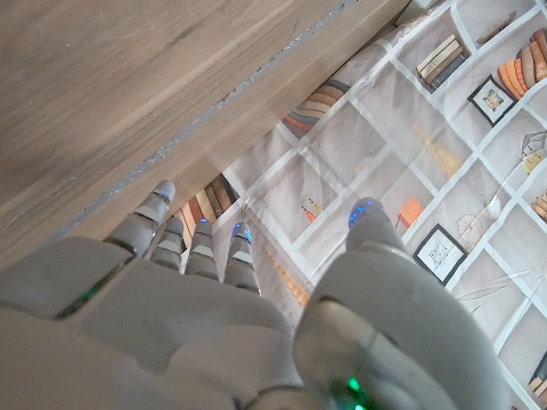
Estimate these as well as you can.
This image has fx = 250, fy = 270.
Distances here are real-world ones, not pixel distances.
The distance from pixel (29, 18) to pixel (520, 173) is 936 millimetres.
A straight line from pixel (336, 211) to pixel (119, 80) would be 509 millimetres long.
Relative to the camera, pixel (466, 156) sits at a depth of 692 millimetres.
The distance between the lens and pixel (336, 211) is 602 millimetres.
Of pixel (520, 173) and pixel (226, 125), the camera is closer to pixel (226, 125).
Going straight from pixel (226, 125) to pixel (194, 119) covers 90 millimetres.
